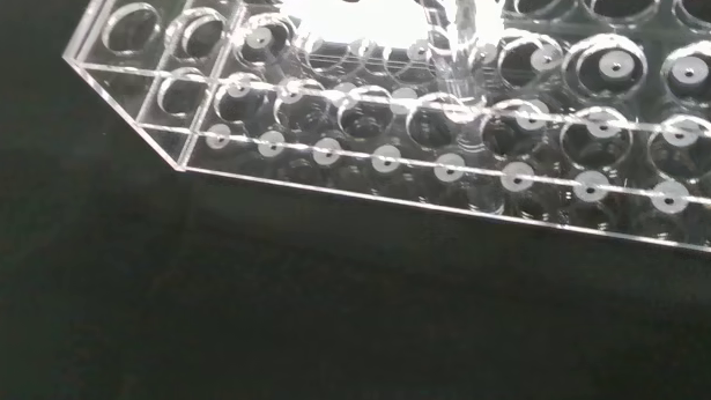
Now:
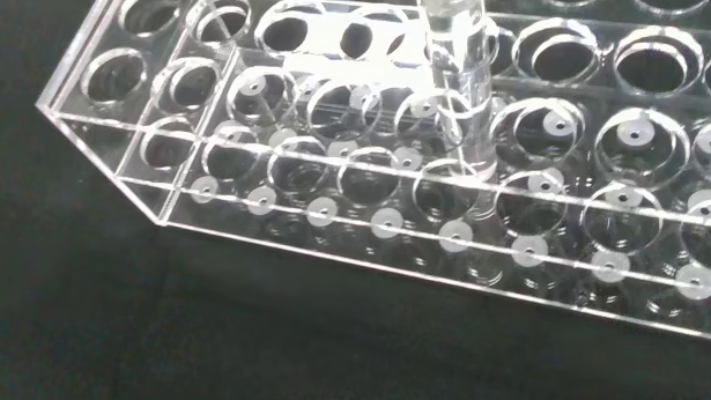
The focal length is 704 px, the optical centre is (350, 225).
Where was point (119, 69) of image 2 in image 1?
[136, 22]
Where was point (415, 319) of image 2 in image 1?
[414, 243]
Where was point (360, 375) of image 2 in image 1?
[365, 294]
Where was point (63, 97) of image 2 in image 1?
[86, 49]
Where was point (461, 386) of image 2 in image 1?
[456, 299]
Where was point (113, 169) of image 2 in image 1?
[134, 117]
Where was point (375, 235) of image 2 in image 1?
[376, 170]
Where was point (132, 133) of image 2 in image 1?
[150, 81]
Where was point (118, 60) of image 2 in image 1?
[134, 16]
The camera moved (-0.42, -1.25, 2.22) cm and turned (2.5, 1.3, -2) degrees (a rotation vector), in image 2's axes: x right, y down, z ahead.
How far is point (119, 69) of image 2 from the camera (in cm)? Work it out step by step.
Same point in image 1: (136, 22)
Lens distortion: small
With the camera's turn undone = (136, 22) rotated by (-2.5, -1.3, 2) degrees = (128, 46)
Disparity in y = 46 - 69 = -23 px
Pixels from centre = 46 - 225 = -179 px
Depth = (focal length × move down - pixels from centre × move ahead) / disparity = (704 × (-1.25) - (-179) × 2.22) / (-23) = (-880 - (-397.38)) / (-23) = -482.62 / (-23) = 21.0 cm
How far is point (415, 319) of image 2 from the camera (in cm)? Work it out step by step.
Same point in image 1: (414, 243)
Lens distortion: small
With the camera's turn undone = (414, 243) rotated by (-2.5, -1.3, 2) degrees = (397, 276)
Disparity in y = 276 - 319 = -43 px
Pixels from centre = 276 - 225 = 51 px
Depth = (focal length × move down - pixels from centre × move ahead) / disparity = (704 × (-1.25) - 51 × 2.22) / (-43) = (-880 - 113.22) / (-43) = -993.22 / (-43) = 23.1 cm
